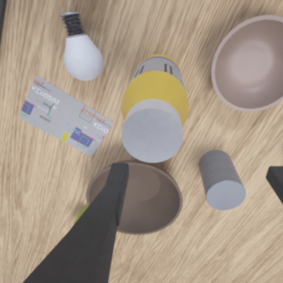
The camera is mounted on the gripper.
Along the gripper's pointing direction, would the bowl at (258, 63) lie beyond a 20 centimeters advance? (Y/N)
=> N.
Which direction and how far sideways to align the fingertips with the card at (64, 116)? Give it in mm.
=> For the fingers to line up with the card at (64, 116), the hand should shift 122 millimeters left.
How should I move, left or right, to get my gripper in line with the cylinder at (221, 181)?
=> Relative to my fingers, the cylinder at (221, 181) is on my right.
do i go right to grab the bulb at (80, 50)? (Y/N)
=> N.
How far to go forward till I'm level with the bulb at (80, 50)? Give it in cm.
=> Measured along the approach axis, the fingertips are short of the bulb at (80, 50) by 9.3 centimeters.
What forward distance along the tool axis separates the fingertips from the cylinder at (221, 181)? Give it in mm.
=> Only counting the approach direction, the cylinder at (221, 181) is forward of the fingertip plane by 64 millimeters.
